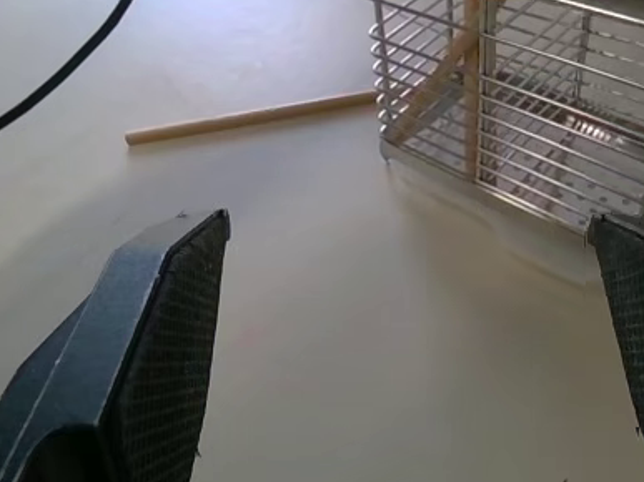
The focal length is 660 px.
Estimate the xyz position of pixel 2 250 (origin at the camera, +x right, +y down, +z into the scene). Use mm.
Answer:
(-178, 5, 363)

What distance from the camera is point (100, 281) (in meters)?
0.074

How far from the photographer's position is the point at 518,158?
0.341 meters

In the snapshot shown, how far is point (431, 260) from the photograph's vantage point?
0.313 meters

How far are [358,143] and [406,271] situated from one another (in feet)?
0.321

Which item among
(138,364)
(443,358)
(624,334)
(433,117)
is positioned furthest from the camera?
(433,117)

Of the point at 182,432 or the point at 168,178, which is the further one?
the point at 168,178

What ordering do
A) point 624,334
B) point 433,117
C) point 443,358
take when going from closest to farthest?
1. point 624,334
2. point 443,358
3. point 433,117

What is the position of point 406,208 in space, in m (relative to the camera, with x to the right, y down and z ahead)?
(0.043, -0.017, 0.337)

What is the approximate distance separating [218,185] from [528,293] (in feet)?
0.584

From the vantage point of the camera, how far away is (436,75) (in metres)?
0.313

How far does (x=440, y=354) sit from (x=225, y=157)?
0.180 metres

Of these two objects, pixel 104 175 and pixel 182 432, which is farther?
pixel 104 175

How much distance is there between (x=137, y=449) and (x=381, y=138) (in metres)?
0.302

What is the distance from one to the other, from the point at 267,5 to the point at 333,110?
150 mm

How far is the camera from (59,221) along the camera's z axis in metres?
0.372

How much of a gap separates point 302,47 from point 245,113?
0.270 ft

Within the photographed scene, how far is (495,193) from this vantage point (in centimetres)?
31.8

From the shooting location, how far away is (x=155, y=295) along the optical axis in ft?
0.230

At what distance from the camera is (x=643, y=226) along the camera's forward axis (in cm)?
8.9

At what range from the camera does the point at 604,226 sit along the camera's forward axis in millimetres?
100

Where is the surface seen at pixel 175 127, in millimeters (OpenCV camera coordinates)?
(-91, -71, 403)

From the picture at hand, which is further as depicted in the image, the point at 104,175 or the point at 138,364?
the point at 104,175
